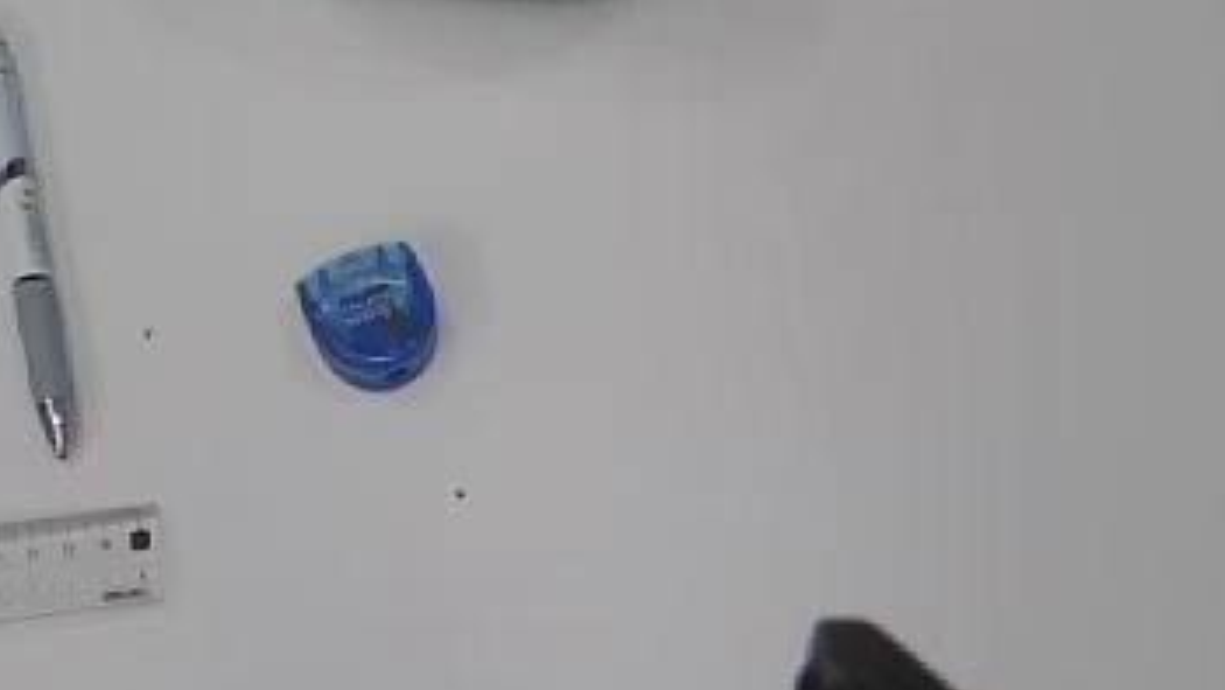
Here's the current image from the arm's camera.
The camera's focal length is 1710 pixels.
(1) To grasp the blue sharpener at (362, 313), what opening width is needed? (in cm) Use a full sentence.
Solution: A gripper closing on the blue sharpener at (362, 313) needs an opening of about 4 cm.
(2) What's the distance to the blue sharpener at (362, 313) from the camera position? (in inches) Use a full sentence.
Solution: The blue sharpener at (362, 313) lies at roughly 19 in from the camera.
